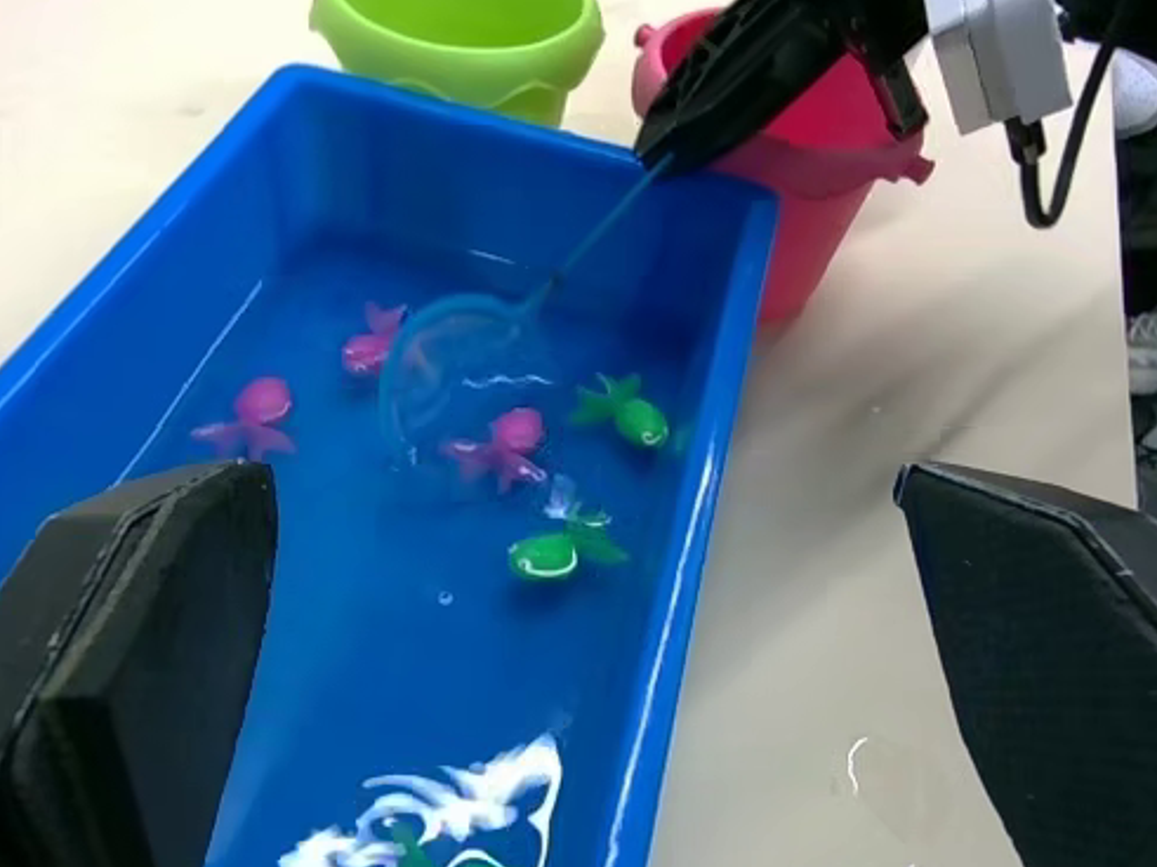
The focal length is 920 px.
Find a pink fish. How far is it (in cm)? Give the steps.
Position in the image: (500, 448)
Endpoints: (468, 475), (542, 435)
Apparent span = sqrt((542 - 468)**2 + (475 - 435)**2) = 84 px
True span ~ 3.0 cm
Distance = focal length * true span / apparent span = 920 * 3.0 / 84 = 32.9 cm
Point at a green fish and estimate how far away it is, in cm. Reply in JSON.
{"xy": [569, 554], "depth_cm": 29.5}
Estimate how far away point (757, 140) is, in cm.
31.8
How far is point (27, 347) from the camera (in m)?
0.250
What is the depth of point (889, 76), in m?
0.297
